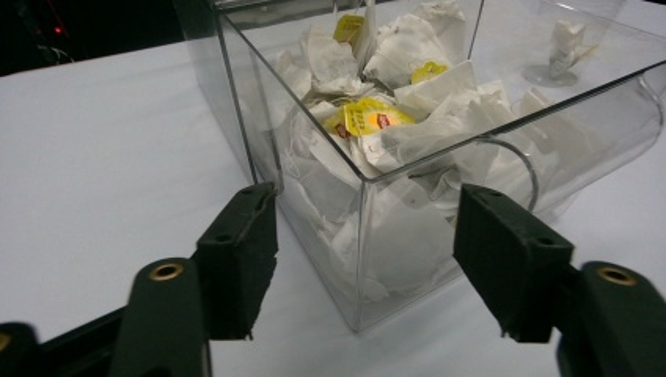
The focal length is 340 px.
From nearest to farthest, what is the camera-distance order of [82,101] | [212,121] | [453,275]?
[453,275]
[212,121]
[82,101]

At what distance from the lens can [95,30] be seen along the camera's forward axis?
153.6 cm

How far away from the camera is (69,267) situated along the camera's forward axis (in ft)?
0.606

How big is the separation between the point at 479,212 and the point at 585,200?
0.173 m

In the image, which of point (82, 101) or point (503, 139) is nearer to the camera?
point (503, 139)

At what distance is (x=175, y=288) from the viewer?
62mm

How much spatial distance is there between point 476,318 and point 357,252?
88mm

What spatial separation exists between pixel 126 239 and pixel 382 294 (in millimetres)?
154

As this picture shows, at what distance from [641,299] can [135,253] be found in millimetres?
211

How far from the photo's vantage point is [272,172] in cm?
16.5

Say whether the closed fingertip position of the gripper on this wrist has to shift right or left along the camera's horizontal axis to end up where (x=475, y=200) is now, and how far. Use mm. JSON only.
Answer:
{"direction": "right", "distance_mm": 27}

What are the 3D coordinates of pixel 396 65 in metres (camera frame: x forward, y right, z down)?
(0.227, 0.042, -0.083)

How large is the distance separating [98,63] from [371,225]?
16.39 inches

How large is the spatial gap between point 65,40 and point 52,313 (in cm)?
184.4

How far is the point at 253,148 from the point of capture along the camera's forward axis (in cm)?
17.5

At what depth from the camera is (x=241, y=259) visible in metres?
0.070

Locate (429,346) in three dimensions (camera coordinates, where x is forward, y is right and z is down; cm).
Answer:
(15.0, 4.3, 7.0)

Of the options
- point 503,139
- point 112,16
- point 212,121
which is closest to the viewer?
point 503,139

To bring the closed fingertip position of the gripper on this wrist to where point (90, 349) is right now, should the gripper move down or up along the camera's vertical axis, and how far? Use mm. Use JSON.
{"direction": "down", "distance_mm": 21}

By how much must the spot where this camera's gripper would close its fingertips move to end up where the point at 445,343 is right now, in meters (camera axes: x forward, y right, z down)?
(0.038, 0.040, 0.061)

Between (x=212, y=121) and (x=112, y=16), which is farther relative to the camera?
(x=112, y=16)

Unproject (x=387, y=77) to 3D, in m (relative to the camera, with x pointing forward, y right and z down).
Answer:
(0.230, 0.037, -0.075)

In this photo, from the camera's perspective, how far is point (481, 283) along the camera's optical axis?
0.085 meters

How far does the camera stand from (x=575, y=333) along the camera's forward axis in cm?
6.3

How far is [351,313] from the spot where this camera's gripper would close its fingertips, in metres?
0.057

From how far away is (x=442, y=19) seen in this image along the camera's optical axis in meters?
0.220
